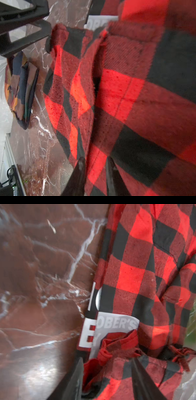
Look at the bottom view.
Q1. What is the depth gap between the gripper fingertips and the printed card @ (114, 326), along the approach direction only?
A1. 64 millimetres in the pointing direction.

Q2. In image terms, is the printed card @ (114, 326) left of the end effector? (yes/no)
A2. No

